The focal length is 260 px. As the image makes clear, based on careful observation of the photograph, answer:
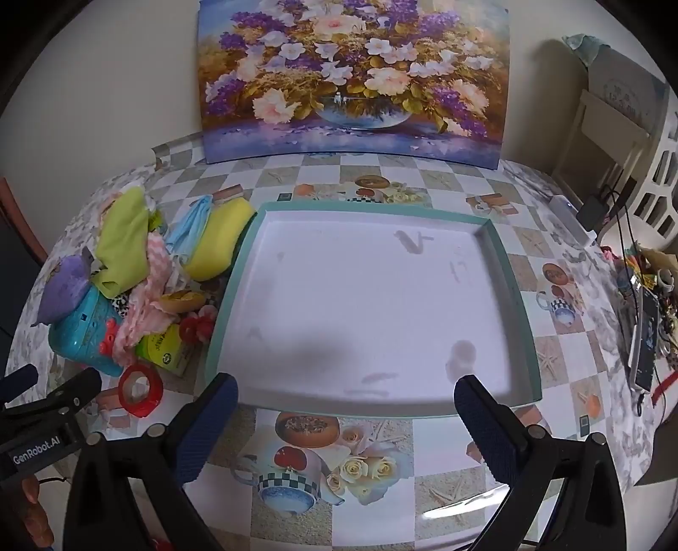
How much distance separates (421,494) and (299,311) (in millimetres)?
201

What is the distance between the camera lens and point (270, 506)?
0.155 m

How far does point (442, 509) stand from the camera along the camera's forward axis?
0.495 feet

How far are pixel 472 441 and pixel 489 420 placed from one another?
15.6 centimetres

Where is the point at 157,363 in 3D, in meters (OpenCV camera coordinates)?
(-0.176, 0.062, 0.195)

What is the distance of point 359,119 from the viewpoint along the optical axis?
1.244 feet

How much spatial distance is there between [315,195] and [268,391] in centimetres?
26.7

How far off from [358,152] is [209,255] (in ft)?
1.095

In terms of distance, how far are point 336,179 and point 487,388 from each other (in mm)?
347

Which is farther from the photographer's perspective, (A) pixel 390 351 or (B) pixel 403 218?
(B) pixel 403 218

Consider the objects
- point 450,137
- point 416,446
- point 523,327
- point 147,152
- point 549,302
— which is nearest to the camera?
point 416,446

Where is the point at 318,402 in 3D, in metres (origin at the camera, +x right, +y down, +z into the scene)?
(-0.020, 0.086, 0.204)

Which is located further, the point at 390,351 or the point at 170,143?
the point at 170,143

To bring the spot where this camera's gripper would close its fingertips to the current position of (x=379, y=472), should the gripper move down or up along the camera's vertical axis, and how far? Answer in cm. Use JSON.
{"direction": "down", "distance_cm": 10.3}

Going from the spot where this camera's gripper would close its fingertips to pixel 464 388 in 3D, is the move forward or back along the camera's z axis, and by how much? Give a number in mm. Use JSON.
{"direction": "back", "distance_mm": 42}

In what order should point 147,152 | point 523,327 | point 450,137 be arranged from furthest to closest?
point 147,152 > point 450,137 > point 523,327

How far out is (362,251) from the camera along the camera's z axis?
0.289 metres

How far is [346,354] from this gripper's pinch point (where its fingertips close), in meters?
0.098

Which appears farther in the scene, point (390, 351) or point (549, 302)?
point (549, 302)

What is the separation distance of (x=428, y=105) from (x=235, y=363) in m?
0.493

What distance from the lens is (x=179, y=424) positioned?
6.4 centimetres

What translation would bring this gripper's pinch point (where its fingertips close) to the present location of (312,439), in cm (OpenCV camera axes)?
(-2.6, 7.8, 6.0)

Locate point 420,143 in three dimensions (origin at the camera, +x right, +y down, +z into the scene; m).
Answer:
(0.143, -0.286, 0.403)

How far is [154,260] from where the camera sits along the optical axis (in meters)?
0.232

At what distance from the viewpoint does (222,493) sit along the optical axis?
6.14 inches

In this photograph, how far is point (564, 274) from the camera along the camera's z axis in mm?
282

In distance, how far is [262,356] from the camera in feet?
0.734
